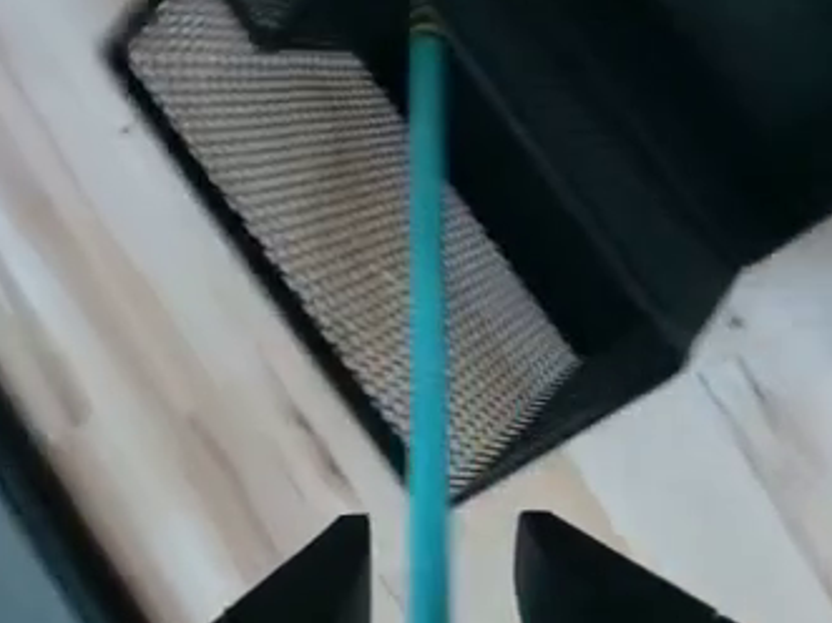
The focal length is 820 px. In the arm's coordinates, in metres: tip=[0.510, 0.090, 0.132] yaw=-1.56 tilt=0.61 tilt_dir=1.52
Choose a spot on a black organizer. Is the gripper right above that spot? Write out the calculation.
Black organizer: at (697, 94)
Where the gripper would land: (698, 359)
Gap right in the picture ≈ -0.004 m
Gap up in the picture ≈ 0.064 m
Picture right, in the arm's axes = (cos(yaw), sin(yaw)) = (cos(-1.56), sin(-1.56)) = (0.011, -1.000)
Picture up, in the arm's axes = (-sin(yaw), cos(yaw)) = (1.000, 0.011)
Move = gap right * picture right + gap up * picture up = -0.004 * (0.011, -1.000) + 0.064 * (1.000, 0.011) = (0.064, 0.005) m
Goal = tip + move = (0.510, 0.090) + (0.064, 0.005) = (0.574, 0.095) m
Distance to move = sqrt(0.064^2 + 0.005^2) = 0.064 m
Lined up (within 0.02 m)? 0.064 >= 0.02, so no
